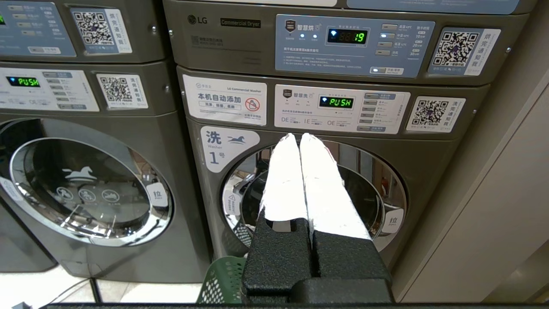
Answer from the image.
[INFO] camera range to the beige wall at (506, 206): 73 centimeters
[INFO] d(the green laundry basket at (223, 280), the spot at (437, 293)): 79 centimeters
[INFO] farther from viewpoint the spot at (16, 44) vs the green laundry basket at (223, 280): The green laundry basket at (223, 280)
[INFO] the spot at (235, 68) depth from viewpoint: 57 centimeters
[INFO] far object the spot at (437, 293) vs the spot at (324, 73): The spot at (437, 293)
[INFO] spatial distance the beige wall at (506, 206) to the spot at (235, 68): 78 centimeters
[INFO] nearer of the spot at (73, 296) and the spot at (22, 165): The spot at (22, 165)
